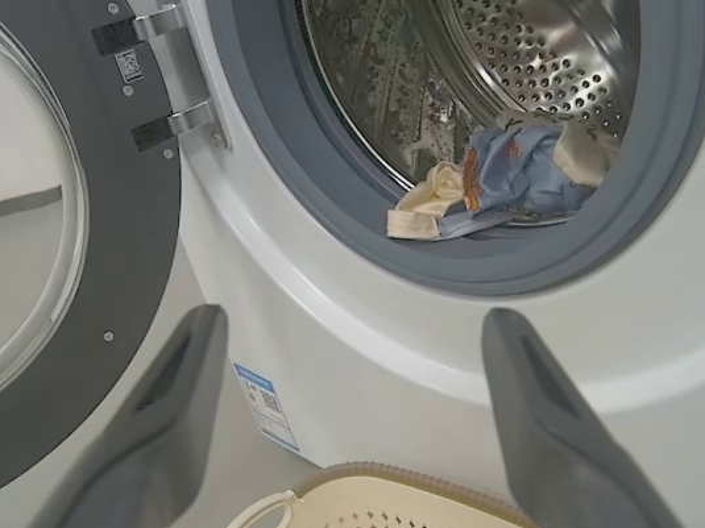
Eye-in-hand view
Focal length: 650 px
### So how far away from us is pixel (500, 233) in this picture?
479 millimeters from the camera.

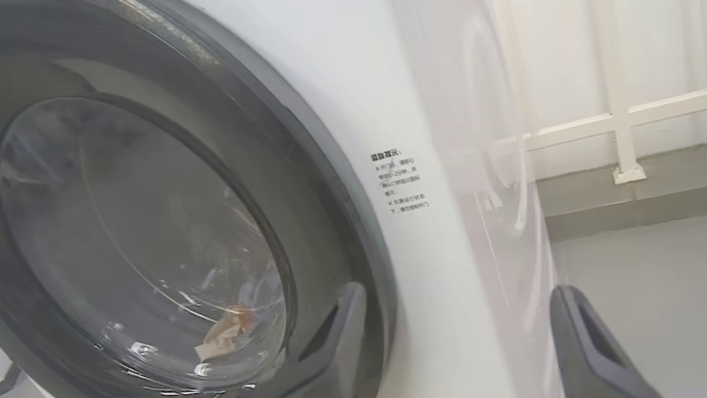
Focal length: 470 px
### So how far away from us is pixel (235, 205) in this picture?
422 millimeters from the camera.

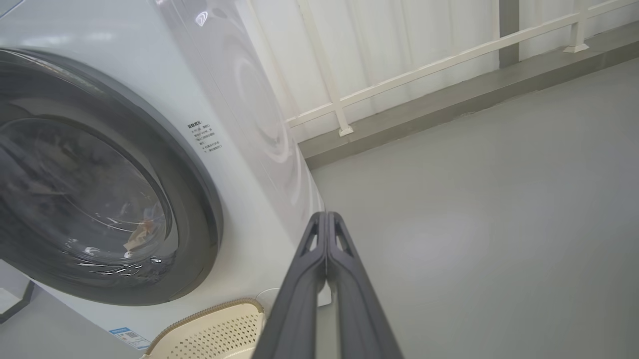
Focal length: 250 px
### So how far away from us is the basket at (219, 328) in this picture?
579 millimeters from the camera.

